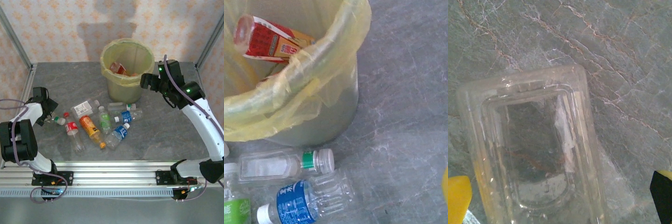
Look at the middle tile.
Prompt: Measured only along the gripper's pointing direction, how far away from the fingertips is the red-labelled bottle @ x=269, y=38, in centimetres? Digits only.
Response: 28.5

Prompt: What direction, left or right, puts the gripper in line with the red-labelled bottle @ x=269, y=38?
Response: left

